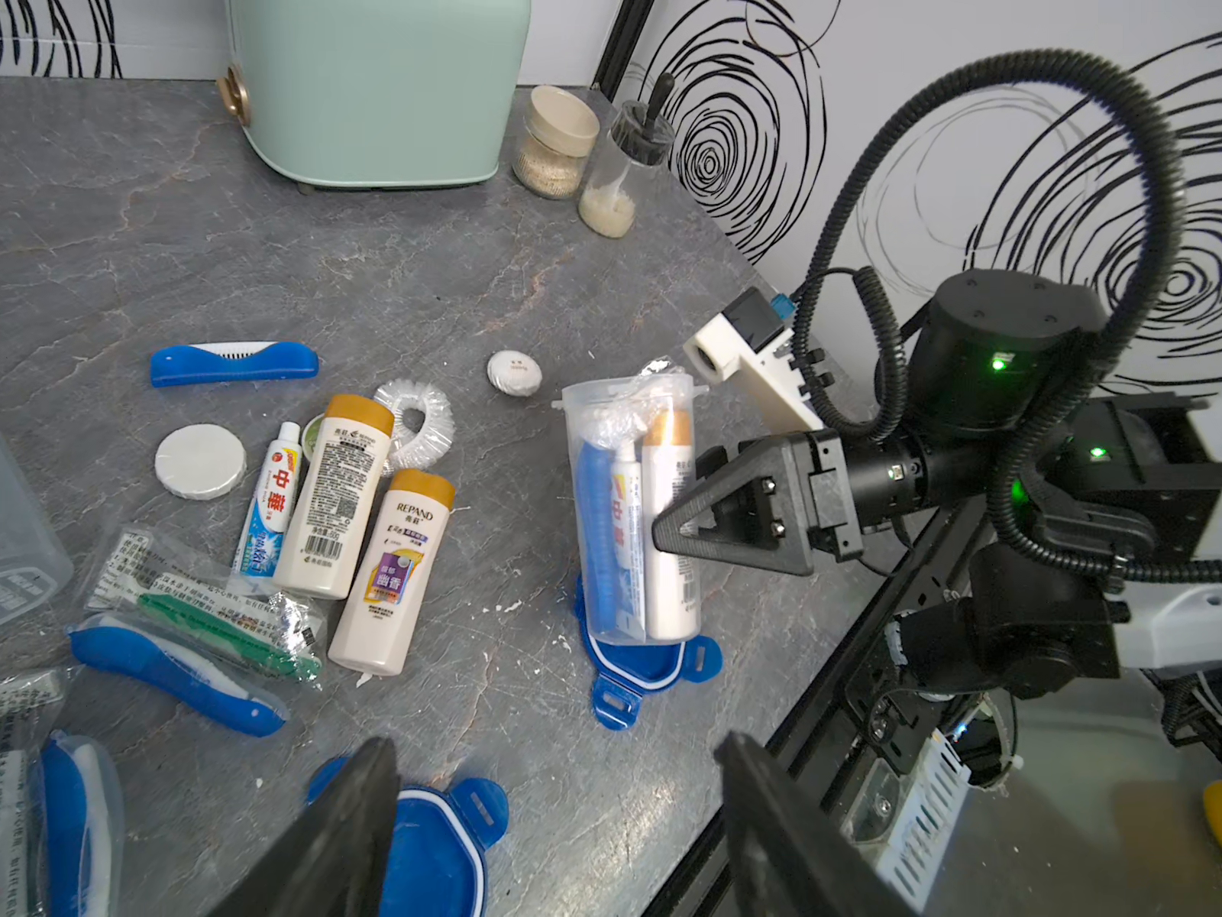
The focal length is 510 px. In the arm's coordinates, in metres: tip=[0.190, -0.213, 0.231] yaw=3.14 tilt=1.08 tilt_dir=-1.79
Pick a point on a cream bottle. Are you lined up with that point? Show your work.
Cream bottle: pixel (374, 632)
Spot straight below the gripper: (396, 793)
Offset right in the image ~ -0.026 m
Offset up in the image ~ 0.071 m
Image right, in the arm's axes = (cos(yaw), sin(yaw)) = (cos(3.14), sin(3.14)) = (-1.000, 0.002)
Image up, in the arm's axes = (-sin(yaw), cos(yaw)) = (-0.002, -1.000)
Move = offset right * image right + offset up * image up = -0.026 * (-1.000, 0.002) + 0.071 * (-0.002, -1.000) = (0.026, -0.071) m
Target = tip + move = (0.190, -0.213) + (0.026, -0.071) = (0.216, -0.284) m
Length of the move = sqrt(0.026**2 + (-0.071)**2) = 0.076 m
Lined up (within 0.02 m)? 0.076 >= 0.02, so no
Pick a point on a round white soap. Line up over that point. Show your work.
Round white soap: pixel (201, 453)
Spot straight below the gripper: (396, 793)
Offset right in the image ~ -0.142 m
Offset up in the image ~ 0.163 m
Image right, in the arm's axes = (cos(yaw), sin(yaw)) = (cos(3.14), sin(3.14)) = (-1.000, 0.002)
Image up, in the arm's axes = (-sin(yaw), cos(yaw)) = (-0.002, -1.000)
Move = offset right * image right + offset up * image up = -0.142 * (-1.000, 0.002) + 0.163 * (-0.002, -1.000) = (0.142, -0.163) m
Target = tip + move = (0.190, -0.213) + (0.142, -0.163) = (0.332, -0.376) m
Length of the move = sqrt(0.142**2 + (-0.163)**2) = 0.216 m
Lined up before the move (within 0.02 m)? 0.216 >= 0.02, so no
